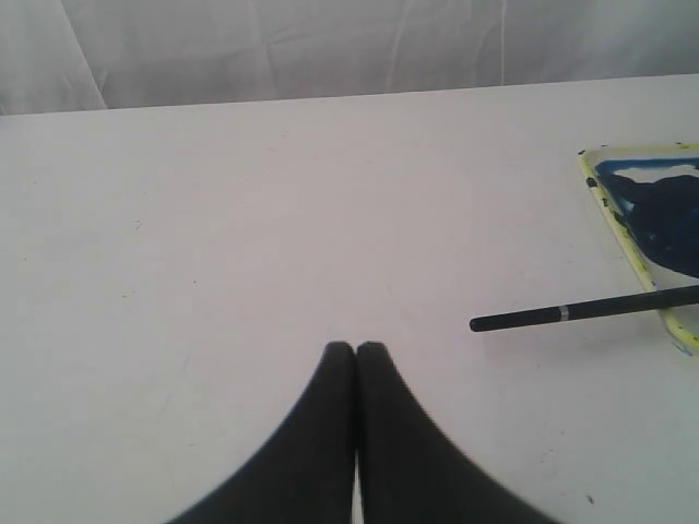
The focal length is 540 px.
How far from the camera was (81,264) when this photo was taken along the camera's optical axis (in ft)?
1.461

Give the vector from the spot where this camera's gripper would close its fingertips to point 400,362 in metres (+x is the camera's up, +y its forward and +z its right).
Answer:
(-0.045, 0.211, 0.030)

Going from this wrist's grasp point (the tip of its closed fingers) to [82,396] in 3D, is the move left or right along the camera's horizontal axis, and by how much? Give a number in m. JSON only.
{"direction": "left", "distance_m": 0.163}

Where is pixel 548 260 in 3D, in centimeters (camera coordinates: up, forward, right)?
(-1.7, 39.7, 14.7)

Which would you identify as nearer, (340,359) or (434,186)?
(340,359)

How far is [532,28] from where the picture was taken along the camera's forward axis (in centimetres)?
70.8

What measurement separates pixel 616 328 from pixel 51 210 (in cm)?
50.0

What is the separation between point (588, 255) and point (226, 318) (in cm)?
26.6

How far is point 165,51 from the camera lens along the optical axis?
753 mm

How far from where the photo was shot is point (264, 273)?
415mm

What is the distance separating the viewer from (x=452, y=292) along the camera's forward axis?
0.379 metres

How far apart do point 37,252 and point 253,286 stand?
208mm

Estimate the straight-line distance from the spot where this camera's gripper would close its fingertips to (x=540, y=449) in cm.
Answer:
19.8

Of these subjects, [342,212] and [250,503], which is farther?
[342,212]

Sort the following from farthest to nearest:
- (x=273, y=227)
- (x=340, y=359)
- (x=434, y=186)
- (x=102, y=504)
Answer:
(x=434, y=186) > (x=273, y=227) > (x=102, y=504) > (x=340, y=359)

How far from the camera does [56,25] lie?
739 mm

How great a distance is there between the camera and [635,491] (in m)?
0.253

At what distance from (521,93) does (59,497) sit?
0.609m

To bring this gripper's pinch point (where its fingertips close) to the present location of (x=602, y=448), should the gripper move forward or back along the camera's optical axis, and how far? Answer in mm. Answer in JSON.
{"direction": "forward", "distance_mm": 154}

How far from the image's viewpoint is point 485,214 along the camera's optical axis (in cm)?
45.3

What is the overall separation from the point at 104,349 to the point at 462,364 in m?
0.235

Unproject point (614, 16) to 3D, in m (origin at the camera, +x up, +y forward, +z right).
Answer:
(0.281, 0.690, 0.338)

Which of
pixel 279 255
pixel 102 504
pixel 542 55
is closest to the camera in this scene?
pixel 102 504

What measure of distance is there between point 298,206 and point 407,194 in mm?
101

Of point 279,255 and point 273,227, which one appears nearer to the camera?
point 279,255

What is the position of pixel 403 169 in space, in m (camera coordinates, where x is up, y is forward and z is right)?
(0.067, 0.530, 0.054)

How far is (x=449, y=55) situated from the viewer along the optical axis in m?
0.737
